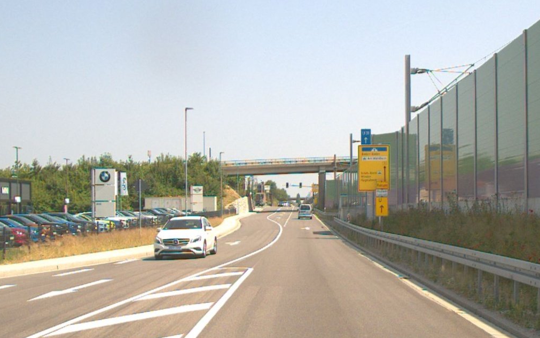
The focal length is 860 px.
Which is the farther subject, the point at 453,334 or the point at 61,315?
the point at 61,315

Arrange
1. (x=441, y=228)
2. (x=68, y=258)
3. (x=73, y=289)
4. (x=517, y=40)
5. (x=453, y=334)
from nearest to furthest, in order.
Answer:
(x=453, y=334)
(x=73, y=289)
(x=517, y=40)
(x=441, y=228)
(x=68, y=258)

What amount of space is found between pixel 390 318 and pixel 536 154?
41.4 ft

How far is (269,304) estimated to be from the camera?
14173 millimetres

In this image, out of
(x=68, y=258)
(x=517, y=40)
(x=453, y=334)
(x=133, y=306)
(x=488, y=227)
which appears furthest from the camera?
(x=68, y=258)

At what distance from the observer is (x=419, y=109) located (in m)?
50.6

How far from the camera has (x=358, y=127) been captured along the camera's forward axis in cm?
5085

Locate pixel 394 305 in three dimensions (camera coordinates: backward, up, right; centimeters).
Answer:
(-1402, -214, 206)

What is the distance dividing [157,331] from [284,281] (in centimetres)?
891

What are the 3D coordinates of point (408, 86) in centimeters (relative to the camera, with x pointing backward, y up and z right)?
(-5125, 465, 825)

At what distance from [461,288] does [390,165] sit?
41.3 metres

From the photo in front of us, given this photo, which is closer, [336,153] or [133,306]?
[133,306]

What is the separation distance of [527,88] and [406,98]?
88.6 feet

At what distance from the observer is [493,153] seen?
28511mm

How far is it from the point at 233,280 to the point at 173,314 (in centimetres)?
683

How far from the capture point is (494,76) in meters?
28.1

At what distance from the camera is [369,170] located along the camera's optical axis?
167 ft

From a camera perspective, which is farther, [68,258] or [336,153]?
[336,153]

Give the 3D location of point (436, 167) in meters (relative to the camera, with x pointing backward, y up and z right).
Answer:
(-50.79, 0.09, 9.86)

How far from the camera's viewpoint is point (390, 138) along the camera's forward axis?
56909 millimetres

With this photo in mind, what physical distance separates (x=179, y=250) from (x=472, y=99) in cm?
1203

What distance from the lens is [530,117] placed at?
2388 centimetres

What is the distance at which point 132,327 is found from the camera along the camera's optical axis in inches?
448
